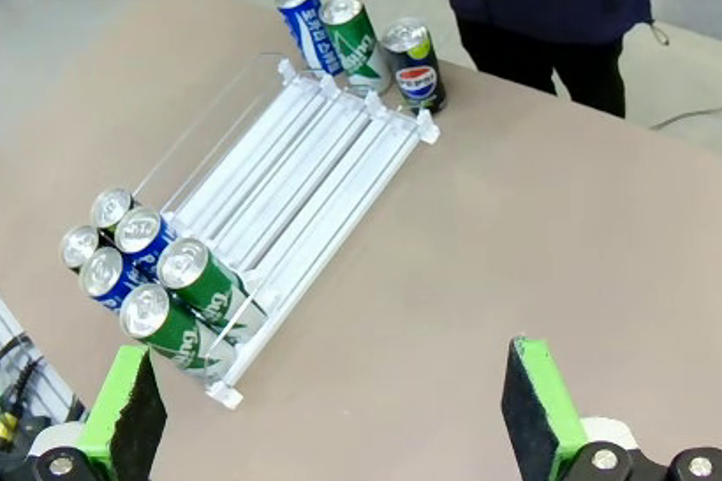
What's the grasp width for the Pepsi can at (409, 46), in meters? 0.046 meters or so.
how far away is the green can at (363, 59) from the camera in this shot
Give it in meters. The green can at (363, 59) sits about 0.745 meters away.
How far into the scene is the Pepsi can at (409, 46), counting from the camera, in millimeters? Roughly 669 millimeters from the viewpoint.
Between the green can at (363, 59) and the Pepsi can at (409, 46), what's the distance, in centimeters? I'd say 8.9 centimeters.
